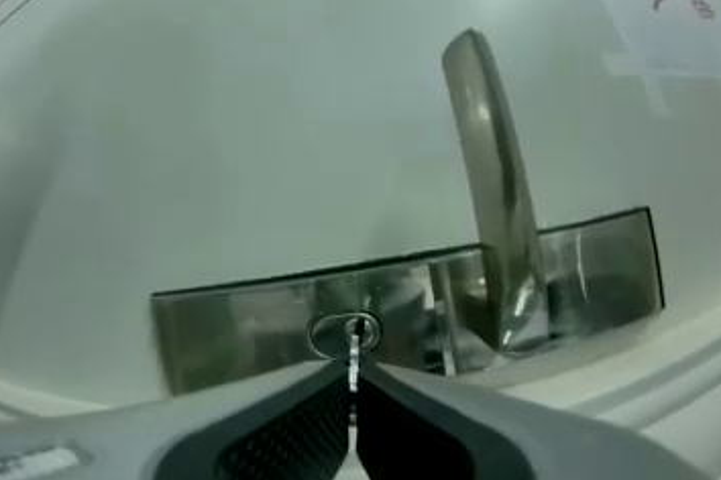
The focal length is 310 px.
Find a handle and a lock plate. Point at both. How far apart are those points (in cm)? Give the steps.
Handle: pixel (485, 173), depth ≈ 11.4 cm
Lock plate: pixel (233, 324), depth ≈ 17.1 cm
Gap across the image ≈ 15.0 cm
Depth gap = 17.1 - 11.4 = 5.7 cm
Distance = √(gap across the image² + depth gap²) = √(15.0² + 5.7²) = 16.0 cm
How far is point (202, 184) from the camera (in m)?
0.193
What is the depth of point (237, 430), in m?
0.060
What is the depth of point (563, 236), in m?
0.162
